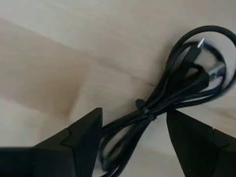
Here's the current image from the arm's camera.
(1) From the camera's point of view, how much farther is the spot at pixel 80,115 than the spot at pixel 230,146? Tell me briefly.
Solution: 5.6 cm farther.
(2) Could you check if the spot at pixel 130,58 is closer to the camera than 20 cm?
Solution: yes
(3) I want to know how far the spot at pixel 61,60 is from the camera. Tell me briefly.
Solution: The spot at pixel 61,60 sits about 10.7 cm away.
